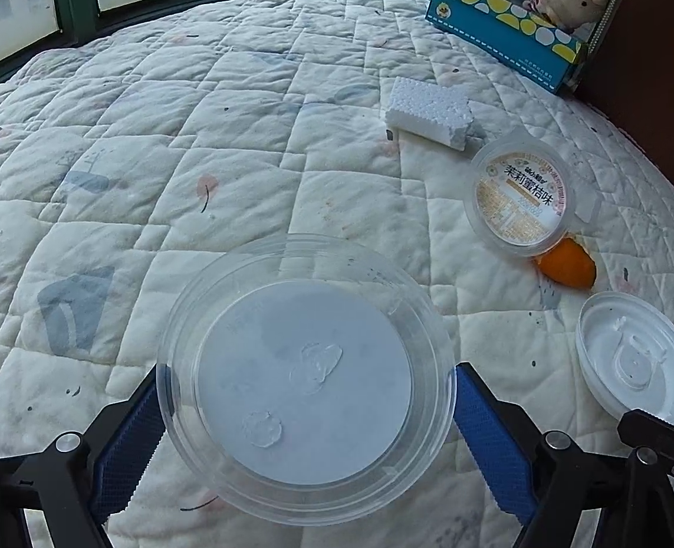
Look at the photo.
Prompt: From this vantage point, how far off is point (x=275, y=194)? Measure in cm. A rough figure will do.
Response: 20 cm

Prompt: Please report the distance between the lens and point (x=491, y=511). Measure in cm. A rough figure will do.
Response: 13 cm

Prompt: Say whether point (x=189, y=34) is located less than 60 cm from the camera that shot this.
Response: yes

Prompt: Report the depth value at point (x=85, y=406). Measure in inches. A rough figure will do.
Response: 5 in

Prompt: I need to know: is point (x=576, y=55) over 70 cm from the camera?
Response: no

